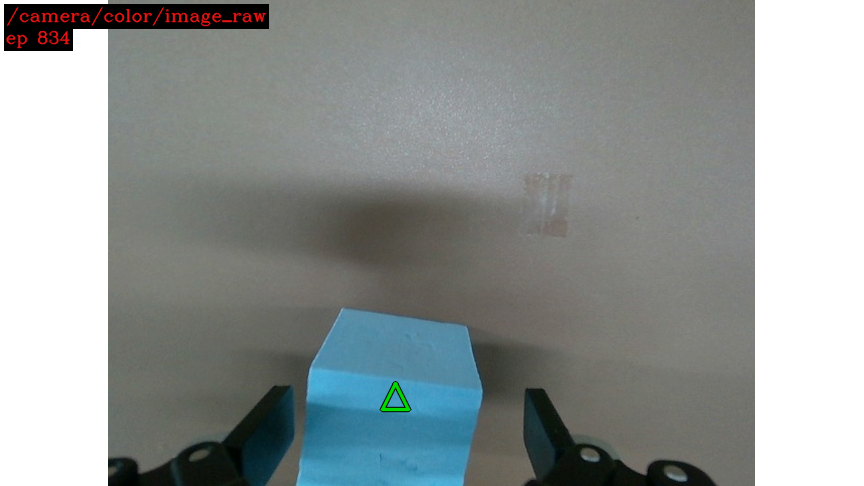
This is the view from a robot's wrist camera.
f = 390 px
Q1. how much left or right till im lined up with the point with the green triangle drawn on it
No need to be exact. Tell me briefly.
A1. Best guess: 3 mm left.

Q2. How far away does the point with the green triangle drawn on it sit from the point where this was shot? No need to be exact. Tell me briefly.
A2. 136 mm from the camera.

